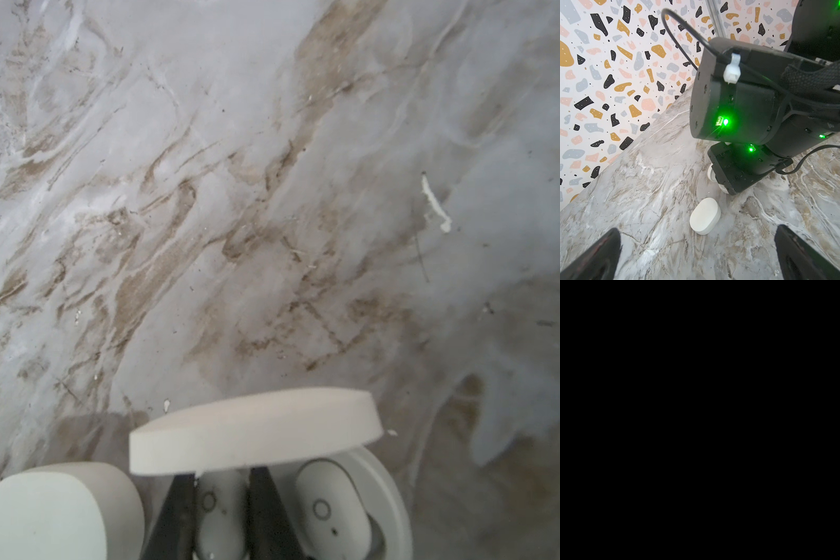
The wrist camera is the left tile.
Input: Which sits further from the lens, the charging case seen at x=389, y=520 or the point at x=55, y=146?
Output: point at x=55, y=146
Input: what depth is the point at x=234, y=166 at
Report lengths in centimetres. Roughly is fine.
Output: 14
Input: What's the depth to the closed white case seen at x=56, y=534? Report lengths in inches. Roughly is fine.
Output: 4
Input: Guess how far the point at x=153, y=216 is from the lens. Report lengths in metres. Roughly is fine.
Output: 0.15
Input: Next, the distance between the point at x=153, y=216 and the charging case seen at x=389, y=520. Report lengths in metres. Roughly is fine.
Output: 0.13
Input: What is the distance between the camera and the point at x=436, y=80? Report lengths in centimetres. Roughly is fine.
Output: 13
